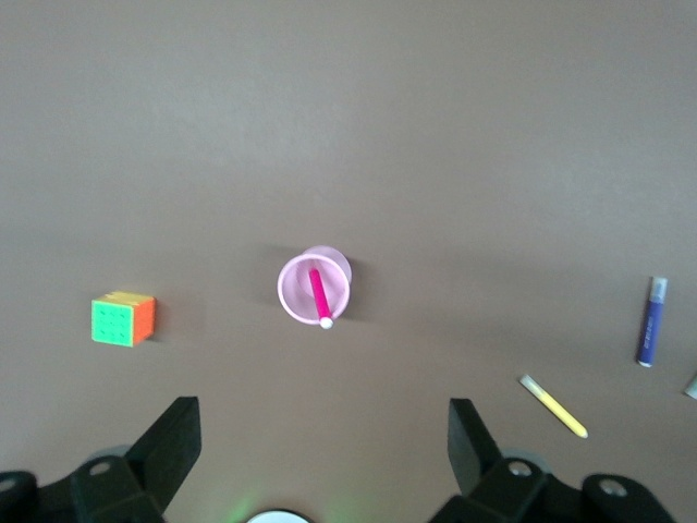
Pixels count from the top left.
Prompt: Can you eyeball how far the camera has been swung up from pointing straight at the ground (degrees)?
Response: 11 deg

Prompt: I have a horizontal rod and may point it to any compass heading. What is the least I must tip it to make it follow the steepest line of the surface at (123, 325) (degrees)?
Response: 1 deg

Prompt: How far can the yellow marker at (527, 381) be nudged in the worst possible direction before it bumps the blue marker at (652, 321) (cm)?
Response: 12.3 cm

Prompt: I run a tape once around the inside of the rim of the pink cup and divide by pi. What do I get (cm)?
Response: 8.3 cm

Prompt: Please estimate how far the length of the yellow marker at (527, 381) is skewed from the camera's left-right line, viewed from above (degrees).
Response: 43 deg

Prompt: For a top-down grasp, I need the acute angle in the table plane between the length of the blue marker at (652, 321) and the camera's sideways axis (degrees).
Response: 85 deg

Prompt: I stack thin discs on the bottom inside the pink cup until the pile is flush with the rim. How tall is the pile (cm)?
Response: 9.2 cm

